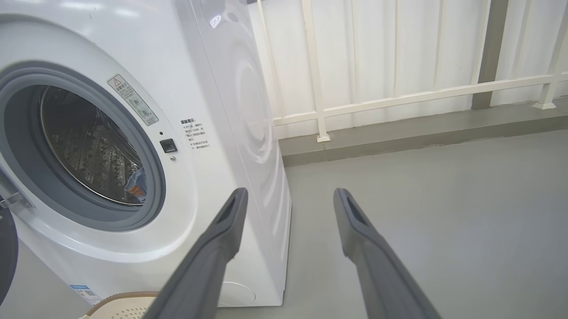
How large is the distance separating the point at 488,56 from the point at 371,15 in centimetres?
58.3

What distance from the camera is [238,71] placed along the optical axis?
15.81 inches

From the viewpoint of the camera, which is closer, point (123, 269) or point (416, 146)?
point (123, 269)

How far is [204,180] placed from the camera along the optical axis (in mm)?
342

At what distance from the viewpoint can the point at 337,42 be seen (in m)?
0.972

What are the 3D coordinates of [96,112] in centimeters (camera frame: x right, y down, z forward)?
(-52.4, -12.7, 59.8)

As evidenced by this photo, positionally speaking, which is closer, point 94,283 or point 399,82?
point 94,283

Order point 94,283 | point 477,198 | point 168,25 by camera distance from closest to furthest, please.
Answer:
point 168,25, point 94,283, point 477,198

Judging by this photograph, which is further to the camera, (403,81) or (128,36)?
(403,81)

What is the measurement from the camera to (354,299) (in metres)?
0.498

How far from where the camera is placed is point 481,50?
93.8 centimetres

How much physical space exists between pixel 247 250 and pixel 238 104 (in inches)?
10.70

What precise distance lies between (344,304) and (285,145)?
0.822m

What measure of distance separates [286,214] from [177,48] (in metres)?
0.556

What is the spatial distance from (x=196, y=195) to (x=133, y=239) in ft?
0.733

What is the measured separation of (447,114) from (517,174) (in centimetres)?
51.5

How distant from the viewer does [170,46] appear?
25.6 centimetres

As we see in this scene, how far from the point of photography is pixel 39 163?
419 mm

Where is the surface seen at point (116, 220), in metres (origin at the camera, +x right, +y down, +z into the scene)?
(-0.353, 0.135, 0.456)

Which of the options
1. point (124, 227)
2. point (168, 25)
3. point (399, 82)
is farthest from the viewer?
point (399, 82)

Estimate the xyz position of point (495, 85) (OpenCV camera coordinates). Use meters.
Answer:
(1.005, -0.341, 0.986)

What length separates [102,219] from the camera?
449 mm

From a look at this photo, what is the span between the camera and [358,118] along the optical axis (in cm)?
117.2
